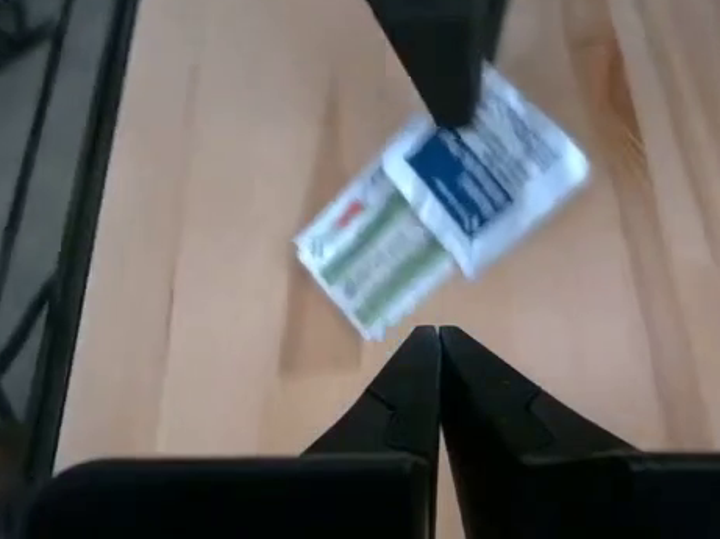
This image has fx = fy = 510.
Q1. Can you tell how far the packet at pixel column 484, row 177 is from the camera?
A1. 16.3 centimeters, roughly.

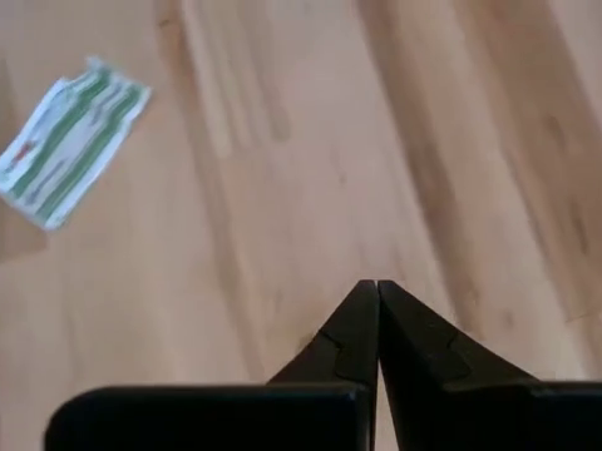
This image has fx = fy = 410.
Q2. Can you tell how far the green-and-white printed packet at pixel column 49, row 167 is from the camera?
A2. 20.5 centimeters, roughly.

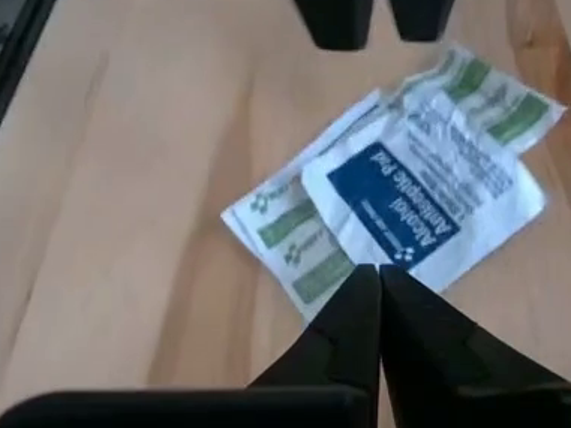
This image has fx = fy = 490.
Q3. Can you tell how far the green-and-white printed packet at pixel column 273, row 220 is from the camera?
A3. 13.7 centimeters, roughly.

